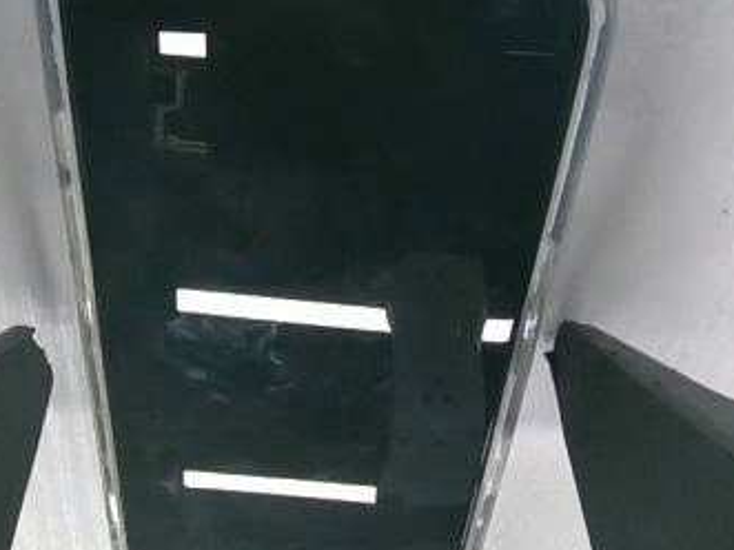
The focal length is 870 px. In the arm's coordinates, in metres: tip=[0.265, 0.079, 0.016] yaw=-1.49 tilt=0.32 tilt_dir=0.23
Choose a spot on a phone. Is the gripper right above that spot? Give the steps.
Phone: pixel (322, 92)
Spot straight below the gripper: (300, 344)
Gap right in the image ≈ 0.004 m
Gap up in the image ≈ 0.048 m
Image right, in the arm's axes = (cos(yaw), sin(yaw)) = (cos(-1.49), sin(-1.49)) = (0.081, -0.997)
Image up, in the arm's axes = (-sin(yaw), cos(yaw)) = (0.997, 0.081)
Move = gap right * image right + gap up * image up = 0.004 * (0.081, -0.997) + 0.048 * (0.997, 0.081) = (0.048, 0.000) m
New position = tip + move = (0.265, 0.079) + (0.048, 0.000) = (0.313, 0.079) m
Distance to move = sqrt(0.048^2 + 0.000^2) = 0.048 m
Lined up (within 0.02 m)? 0.048 >= 0.02, so no
